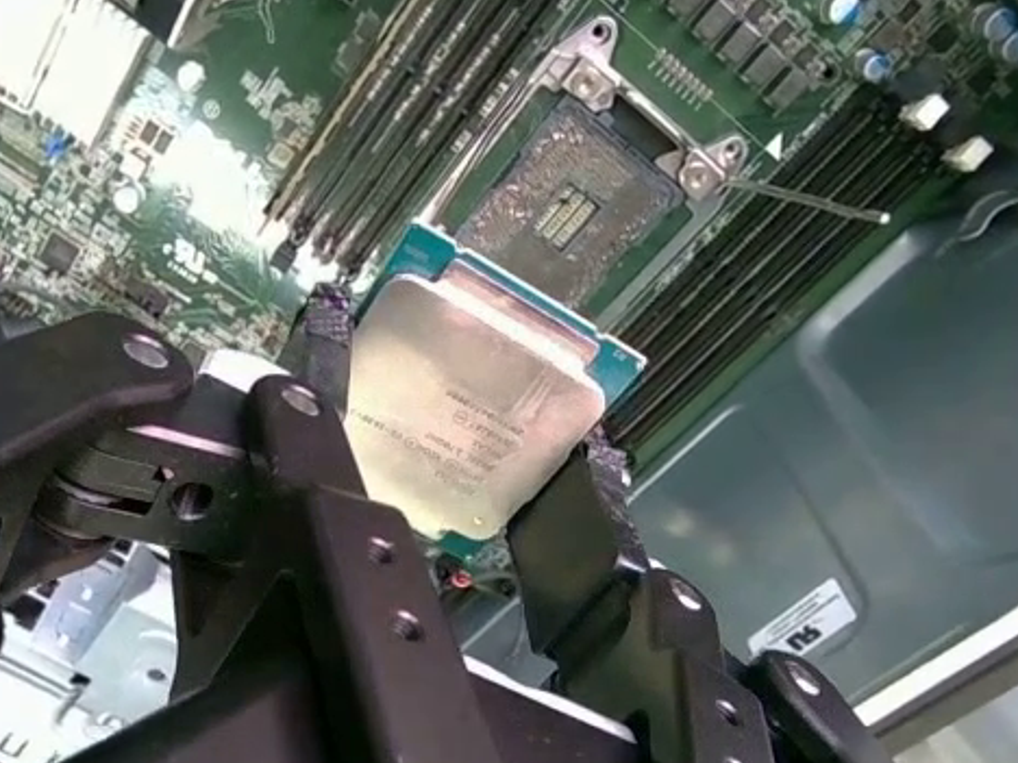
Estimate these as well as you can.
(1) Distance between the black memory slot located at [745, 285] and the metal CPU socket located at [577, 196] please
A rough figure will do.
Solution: ~7 cm
